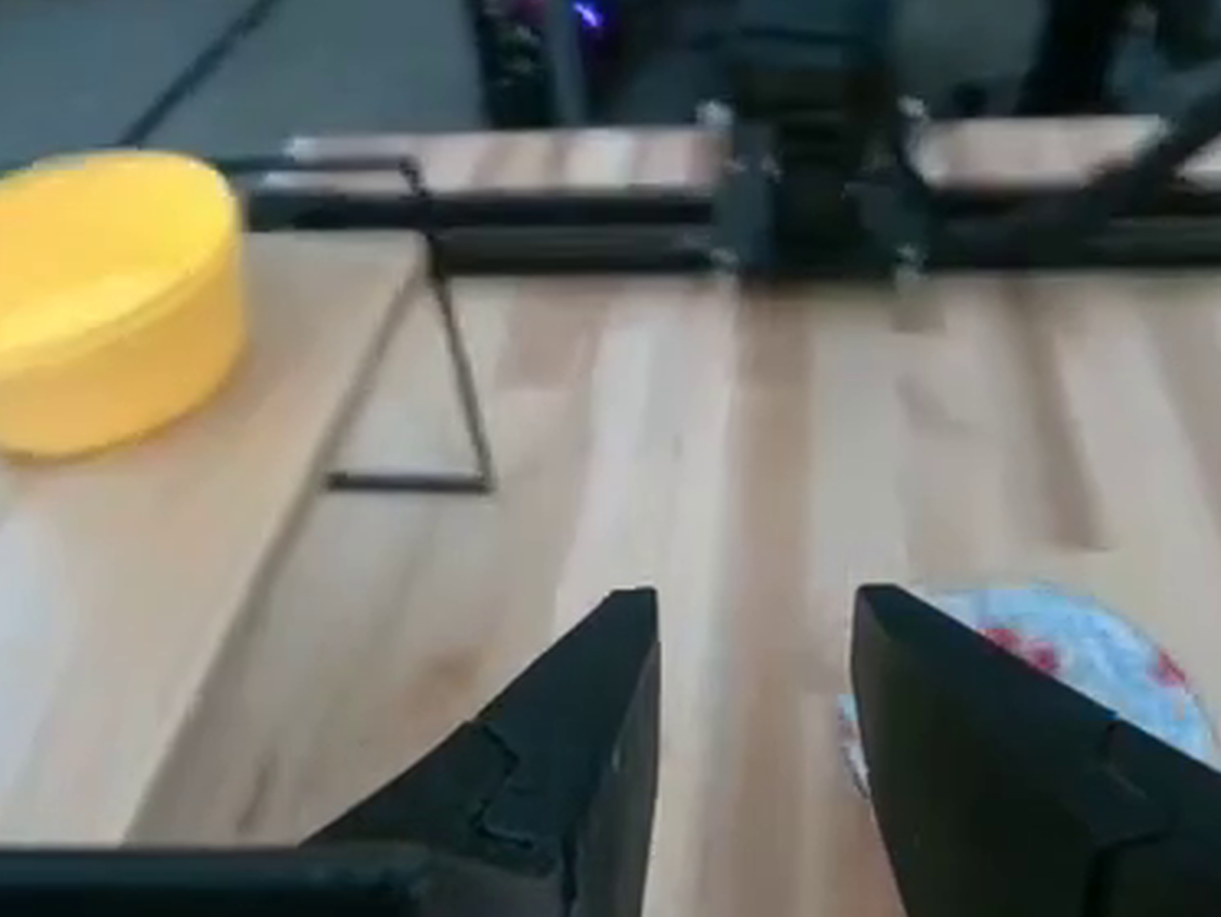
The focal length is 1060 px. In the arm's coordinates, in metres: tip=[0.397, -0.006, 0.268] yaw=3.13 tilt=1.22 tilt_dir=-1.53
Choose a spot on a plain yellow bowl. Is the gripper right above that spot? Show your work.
Plain yellow bowl: at (47, 299)
Where the gripper would land: below the image
Offset right in the image ≈ -0.236 m
Offset up in the image ≈ 0.237 m
Image right, in the arm's axes = (cos(yaw), sin(yaw)) = (cos(3.13), sin(3.13)) = (-1.000, 0.012)
Image up, in the arm's axes = (-sin(yaw), cos(yaw)) = (-0.012, -1.000)
Move = offset right · image right + offset up · image up = -0.236 · (-1.000, 0.012) + 0.237 · (-0.012, -1.000) = (0.233, -0.240) m
New position = tip + move = (0.397, -0.006) + (0.233, -0.240) = (0.630, -0.246) m
Distance to move = √(0.233² + (-0.240)²) = 0.334 m
Lined up (within 0.02 m)? 0.334 ≥ 0.02, so no
